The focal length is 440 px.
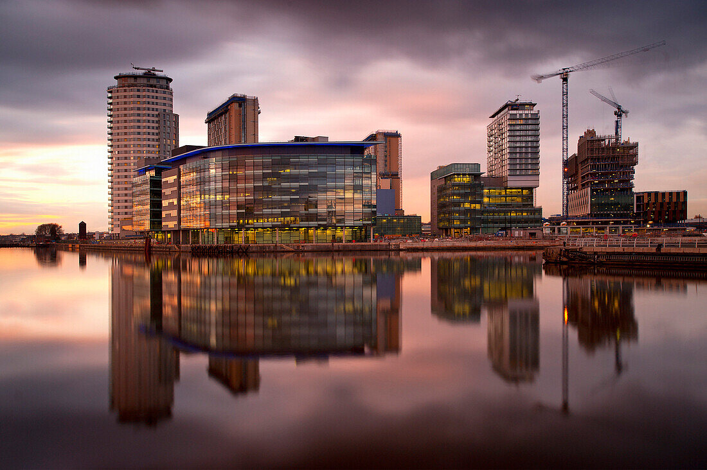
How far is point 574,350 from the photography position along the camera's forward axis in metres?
15.1

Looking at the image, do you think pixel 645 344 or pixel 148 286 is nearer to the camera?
pixel 645 344

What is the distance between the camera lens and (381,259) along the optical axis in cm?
7281

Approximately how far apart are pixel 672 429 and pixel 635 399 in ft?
5.64

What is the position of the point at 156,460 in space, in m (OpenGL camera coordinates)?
(-3.57, -4.10, -7.96)

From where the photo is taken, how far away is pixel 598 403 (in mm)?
10398

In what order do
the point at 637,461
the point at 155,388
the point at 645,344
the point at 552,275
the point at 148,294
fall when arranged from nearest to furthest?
the point at 637,461 → the point at 155,388 → the point at 645,344 → the point at 148,294 → the point at 552,275

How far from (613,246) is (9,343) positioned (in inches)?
2314

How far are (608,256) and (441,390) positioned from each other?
160 feet

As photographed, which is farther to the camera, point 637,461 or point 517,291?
point 517,291

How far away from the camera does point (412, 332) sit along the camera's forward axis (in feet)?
59.5

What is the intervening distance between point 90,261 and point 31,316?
62.5 metres

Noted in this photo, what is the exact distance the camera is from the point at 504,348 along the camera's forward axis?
15453 mm

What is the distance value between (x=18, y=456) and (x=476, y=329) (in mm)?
15506

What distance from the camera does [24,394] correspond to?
11.6 m

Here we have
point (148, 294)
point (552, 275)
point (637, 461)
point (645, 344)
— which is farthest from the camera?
point (552, 275)

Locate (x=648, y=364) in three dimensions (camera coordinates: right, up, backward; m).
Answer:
(9.18, -4.02, -13.65)

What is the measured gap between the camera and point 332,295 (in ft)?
94.5

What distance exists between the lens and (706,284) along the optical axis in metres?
34.1

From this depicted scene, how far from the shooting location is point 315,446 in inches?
326

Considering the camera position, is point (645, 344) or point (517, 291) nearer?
point (645, 344)

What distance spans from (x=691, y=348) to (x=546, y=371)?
679 centimetres

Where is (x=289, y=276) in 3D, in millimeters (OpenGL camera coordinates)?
(-6064, -3931, -41656)
